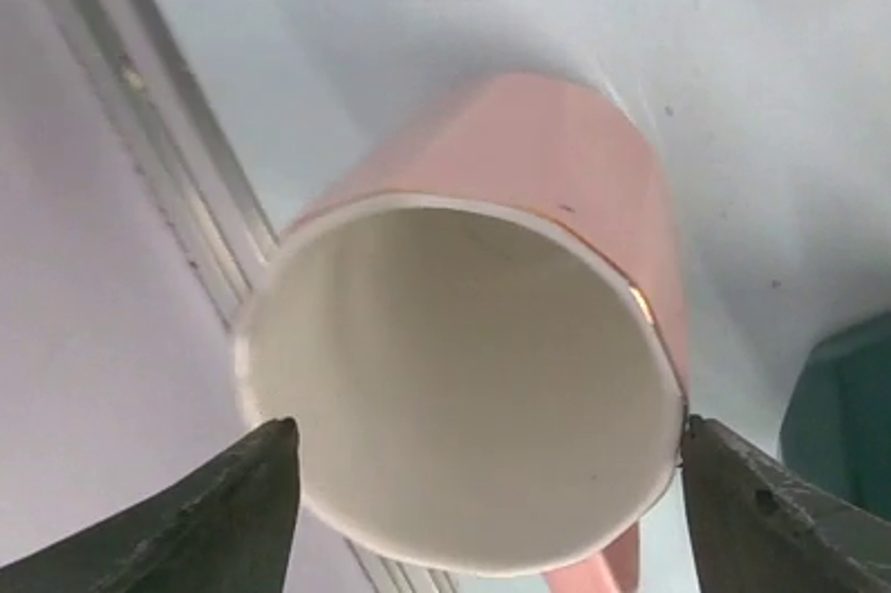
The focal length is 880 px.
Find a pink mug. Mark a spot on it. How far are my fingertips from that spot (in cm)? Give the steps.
Where the fingertips would meet: pixel (491, 435), depth ≈ 14.9 cm
Pink mug: pixel (466, 330), depth ≈ 22.7 cm
Ahead = object depth - fingertip depth = 22.7 - 14.9 = 7.8 cm
Right of the fingertips ≈ -0.7 cm
Down from the fingertips ≈ -1.8 cm
Distance = √(ahead² + right² + down²) = √(7.8² + (-0.7)² + (-1.8)²) = 8.0 cm
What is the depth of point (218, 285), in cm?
32.7
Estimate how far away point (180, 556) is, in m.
0.09
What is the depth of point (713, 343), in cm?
26.7
